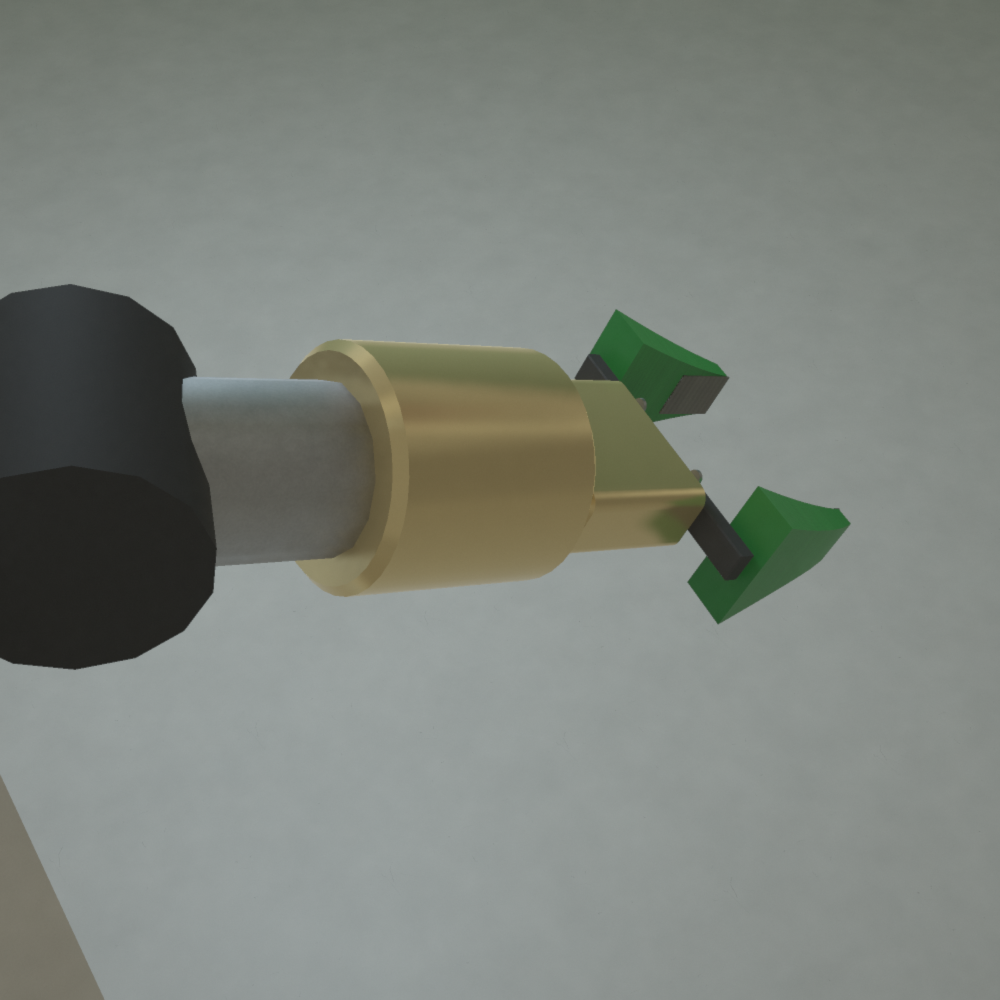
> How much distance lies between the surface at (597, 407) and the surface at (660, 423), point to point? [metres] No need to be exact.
1.3 m
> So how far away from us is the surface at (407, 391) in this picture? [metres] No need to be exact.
0.3 m
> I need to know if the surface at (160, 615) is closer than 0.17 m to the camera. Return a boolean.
false
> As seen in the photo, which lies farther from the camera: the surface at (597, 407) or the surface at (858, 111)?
the surface at (858, 111)
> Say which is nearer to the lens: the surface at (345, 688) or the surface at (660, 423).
the surface at (345, 688)
